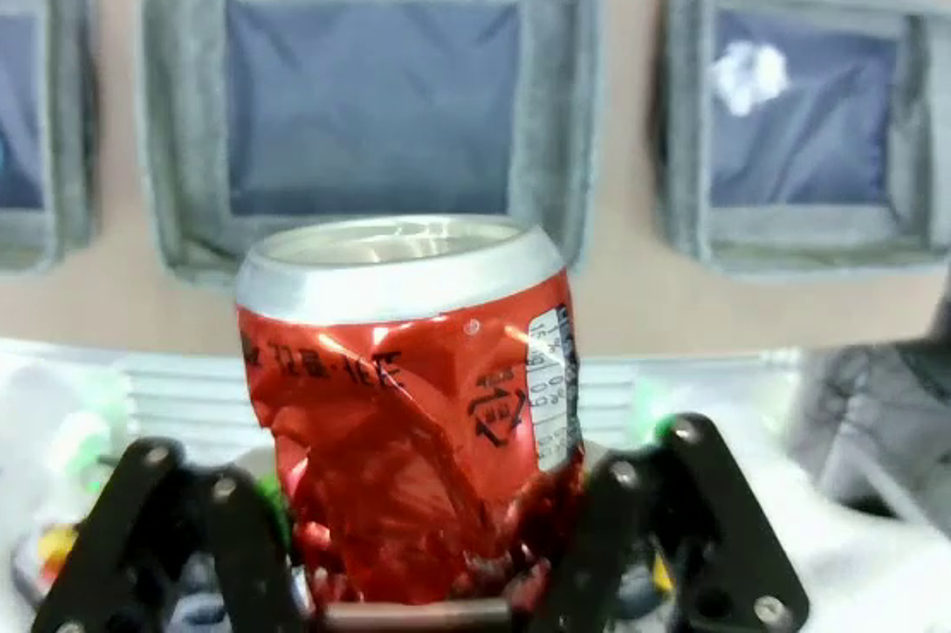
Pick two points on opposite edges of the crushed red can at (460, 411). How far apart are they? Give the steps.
Physical span ≈ 4.8 cm
Opposite edges: (261, 423), (575, 405)
Span in the image = √((575 - 261)² + (423 - 405)²) = 315 px
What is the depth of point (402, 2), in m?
0.415
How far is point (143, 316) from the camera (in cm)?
48.8
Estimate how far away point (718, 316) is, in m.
0.497
